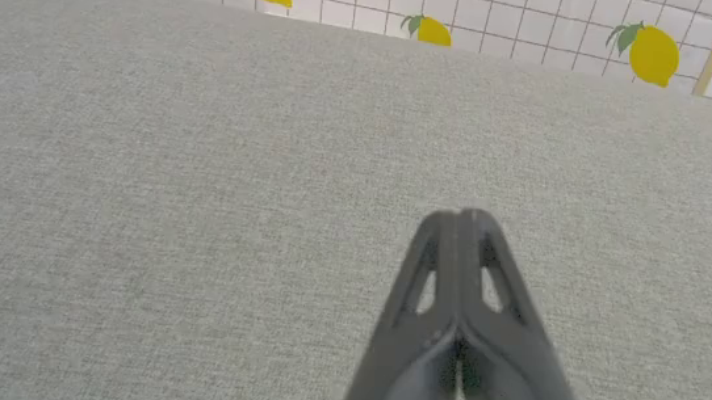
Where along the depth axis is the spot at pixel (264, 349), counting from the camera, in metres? approximately 0.223 m
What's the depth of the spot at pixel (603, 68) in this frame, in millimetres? approximately 956 mm
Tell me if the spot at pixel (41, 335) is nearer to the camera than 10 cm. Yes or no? no
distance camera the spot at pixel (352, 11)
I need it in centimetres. approximately 96.1 cm
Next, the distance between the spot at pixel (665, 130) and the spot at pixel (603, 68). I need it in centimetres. approximately 62.5 cm
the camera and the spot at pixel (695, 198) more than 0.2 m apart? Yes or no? yes
